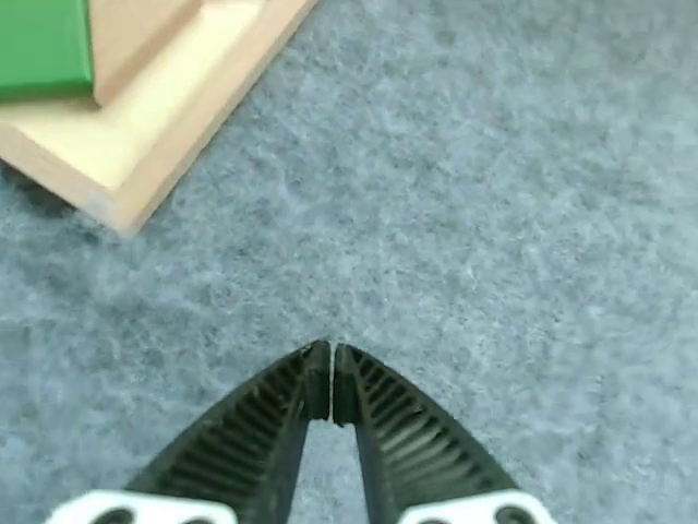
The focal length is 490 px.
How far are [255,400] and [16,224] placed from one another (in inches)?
4.10

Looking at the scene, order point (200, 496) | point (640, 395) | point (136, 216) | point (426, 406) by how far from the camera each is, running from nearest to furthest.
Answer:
point (200, 496) < point (426, 406) < point (136, 216) < point (640, 395)

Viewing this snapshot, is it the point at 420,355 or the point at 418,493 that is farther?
the point at 420,355

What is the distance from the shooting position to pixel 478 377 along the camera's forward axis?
0.16 meters

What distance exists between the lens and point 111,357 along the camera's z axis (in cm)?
14.6

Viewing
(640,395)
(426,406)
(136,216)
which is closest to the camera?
(426,406)

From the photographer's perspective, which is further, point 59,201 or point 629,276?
point 629,276

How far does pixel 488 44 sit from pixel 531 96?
0.087ft

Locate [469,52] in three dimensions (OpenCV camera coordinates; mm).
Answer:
(41, -80, 188)

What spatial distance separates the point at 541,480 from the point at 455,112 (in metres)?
0.13

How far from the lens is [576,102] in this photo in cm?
19.1

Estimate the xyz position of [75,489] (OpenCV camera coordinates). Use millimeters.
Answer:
(-80, 63, 137)

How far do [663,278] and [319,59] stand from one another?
0.488 feet

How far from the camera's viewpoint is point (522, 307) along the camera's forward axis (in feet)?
0.56

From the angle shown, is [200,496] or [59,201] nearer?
[200,496]

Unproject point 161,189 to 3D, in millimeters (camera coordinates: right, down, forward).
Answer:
(-62, -23, 153)

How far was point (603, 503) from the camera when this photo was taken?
6.26 inches

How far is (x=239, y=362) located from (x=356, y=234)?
0.06 meters

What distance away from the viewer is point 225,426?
0.09m

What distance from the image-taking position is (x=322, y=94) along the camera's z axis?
0.573ft

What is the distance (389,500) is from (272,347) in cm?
8.4

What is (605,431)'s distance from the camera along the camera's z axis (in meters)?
0.17

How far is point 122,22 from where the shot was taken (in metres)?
0.16
